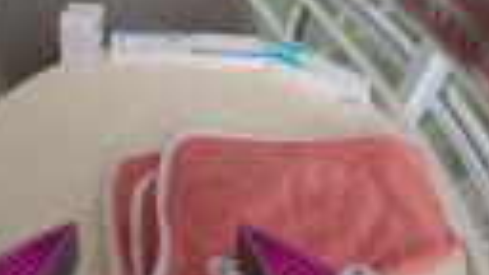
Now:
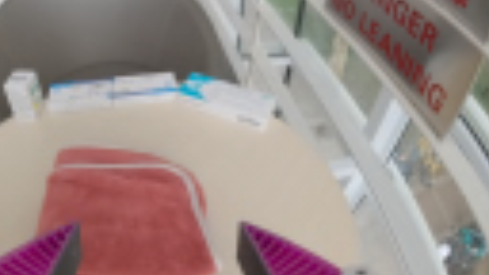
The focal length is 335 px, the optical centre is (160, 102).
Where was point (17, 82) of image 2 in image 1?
[78, 15]
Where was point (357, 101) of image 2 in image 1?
hidden
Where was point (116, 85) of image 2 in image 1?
[197, 42]
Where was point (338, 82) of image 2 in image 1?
hidden
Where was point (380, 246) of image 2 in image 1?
hidden
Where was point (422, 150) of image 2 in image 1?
hidden
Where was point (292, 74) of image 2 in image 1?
hidden
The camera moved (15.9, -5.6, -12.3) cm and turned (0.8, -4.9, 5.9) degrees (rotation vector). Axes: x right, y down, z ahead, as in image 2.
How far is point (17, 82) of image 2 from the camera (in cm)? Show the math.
Match in image 1: (78, 15)
Lens distortion: too large to triangulate
Estimated depth ~ 50.5 cm
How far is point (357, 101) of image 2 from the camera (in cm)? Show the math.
Match in image 1: hidden, so can't triangulate
Estimated depth ~ 216.9 cm
